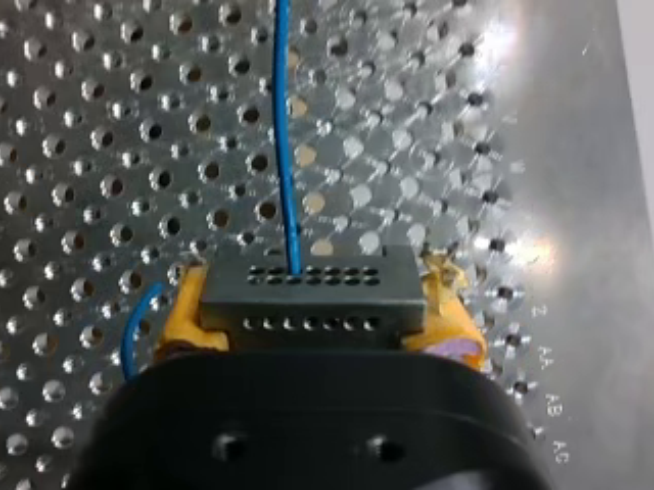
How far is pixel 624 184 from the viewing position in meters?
0.253

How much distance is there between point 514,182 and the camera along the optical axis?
25.3 cm

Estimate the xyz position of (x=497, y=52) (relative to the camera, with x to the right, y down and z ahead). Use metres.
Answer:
(0.069, -0.078, 0.251)

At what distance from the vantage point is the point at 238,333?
0.118m

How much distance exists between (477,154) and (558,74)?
0.045 metres

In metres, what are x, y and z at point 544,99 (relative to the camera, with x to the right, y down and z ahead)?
(0.088, -0.059, 0.251)

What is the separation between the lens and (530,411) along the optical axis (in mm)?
256

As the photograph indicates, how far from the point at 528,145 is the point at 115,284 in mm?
179

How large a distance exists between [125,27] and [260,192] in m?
0.086

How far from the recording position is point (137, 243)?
25.1 centimetres

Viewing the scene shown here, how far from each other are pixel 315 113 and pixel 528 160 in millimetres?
89

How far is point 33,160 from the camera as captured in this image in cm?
24.9

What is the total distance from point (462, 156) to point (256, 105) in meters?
0.087

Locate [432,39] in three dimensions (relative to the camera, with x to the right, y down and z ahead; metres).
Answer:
(0.042, -0.083, 0.250)

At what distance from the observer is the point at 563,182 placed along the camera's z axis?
0.253 m

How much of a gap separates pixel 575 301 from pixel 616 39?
0.107 metres

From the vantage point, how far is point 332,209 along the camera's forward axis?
0.252 m

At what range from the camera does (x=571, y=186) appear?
0.253 meters
